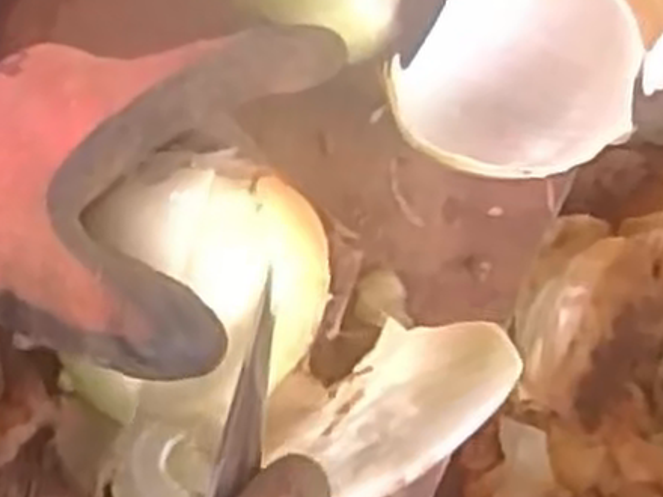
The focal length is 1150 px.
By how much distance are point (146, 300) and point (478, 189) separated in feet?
0.500

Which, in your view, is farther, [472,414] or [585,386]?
[585,386]

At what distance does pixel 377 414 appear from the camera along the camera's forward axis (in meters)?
0.390

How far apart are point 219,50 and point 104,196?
0.056 meters

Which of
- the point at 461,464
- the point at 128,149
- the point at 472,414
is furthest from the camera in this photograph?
the point at 461,464

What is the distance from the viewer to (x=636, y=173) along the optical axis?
603 mm

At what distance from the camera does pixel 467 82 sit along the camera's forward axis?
40.9 centimetres

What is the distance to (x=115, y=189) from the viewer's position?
33.0 cm

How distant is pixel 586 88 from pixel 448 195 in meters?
0.061

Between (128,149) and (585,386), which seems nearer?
(128,149)

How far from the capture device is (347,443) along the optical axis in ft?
1.273

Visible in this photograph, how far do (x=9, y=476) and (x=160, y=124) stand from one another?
14.3 cm

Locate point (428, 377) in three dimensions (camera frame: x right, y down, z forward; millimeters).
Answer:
(32, 43, 387)

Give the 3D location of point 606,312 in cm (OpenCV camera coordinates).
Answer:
(13.0, 3.0, 54.8)

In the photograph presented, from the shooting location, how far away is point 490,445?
502mm

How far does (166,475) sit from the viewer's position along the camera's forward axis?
1.238 ft

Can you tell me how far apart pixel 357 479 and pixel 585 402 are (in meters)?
0.199

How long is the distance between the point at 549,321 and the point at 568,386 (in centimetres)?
3.3

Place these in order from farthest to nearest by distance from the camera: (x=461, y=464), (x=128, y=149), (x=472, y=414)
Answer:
(x=461, y=464)
(x=472, y=414)
(x=128, y=149)

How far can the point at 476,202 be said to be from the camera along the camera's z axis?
0.411 meters

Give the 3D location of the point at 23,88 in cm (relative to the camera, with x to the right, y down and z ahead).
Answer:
(-8.6, -4.5, 31.7)

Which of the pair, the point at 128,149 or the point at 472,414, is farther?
the point at 472,414

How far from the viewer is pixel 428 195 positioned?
412mm
